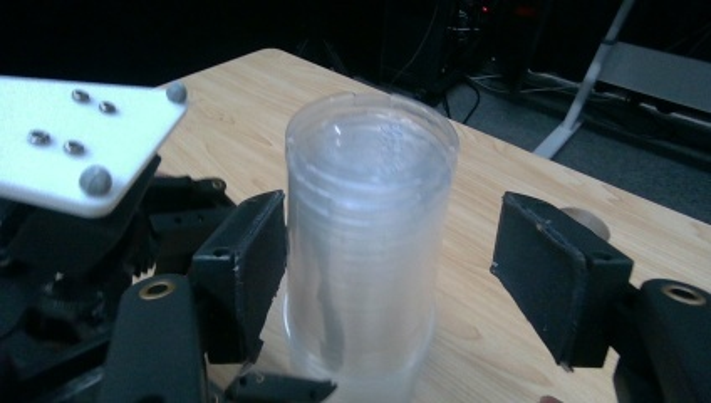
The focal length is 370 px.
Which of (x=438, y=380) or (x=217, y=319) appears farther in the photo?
(x=438, y=380)

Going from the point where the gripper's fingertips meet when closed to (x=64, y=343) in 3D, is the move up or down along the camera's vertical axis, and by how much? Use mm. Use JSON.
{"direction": "down", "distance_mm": 37}

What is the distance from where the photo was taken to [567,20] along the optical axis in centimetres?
173.4

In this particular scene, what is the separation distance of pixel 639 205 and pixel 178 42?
1.114 metres

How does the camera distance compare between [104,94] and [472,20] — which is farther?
[472,20]

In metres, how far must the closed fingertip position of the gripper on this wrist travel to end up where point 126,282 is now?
0.097

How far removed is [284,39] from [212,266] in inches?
56.73

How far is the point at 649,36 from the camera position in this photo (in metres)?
1.406

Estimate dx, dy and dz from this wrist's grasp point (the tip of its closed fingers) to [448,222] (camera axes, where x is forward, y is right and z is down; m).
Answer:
(0.233, 0.080, 0.014)

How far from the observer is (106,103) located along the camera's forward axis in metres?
0.107

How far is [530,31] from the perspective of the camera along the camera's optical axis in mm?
1463

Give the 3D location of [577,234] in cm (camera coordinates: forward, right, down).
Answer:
(7.6, 4.7, 0.7)

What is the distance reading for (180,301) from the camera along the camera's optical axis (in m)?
0.062

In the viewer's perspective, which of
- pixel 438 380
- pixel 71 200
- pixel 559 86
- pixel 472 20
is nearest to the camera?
pixel 71 200

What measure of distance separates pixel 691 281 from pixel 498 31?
6.132 feet

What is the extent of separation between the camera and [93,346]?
0.106 m

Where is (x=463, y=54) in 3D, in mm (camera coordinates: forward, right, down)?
(1743, 522, -702)

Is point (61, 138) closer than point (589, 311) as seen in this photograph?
No

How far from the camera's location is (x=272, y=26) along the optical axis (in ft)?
4.183

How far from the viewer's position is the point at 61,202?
86mm

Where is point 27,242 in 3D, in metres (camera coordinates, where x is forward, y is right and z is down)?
(0.097, -0.088, 0.011)

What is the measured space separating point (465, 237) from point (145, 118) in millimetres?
281

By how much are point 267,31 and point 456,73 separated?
0.941 m

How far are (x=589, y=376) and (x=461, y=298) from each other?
0.095 meters

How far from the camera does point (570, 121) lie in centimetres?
152.3

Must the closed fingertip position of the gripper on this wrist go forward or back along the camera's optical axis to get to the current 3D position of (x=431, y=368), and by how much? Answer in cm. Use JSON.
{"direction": "forward", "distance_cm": 13.2}

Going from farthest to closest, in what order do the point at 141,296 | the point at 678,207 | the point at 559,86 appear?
the point at 559,86
the point at 678,207
the point at 141,296
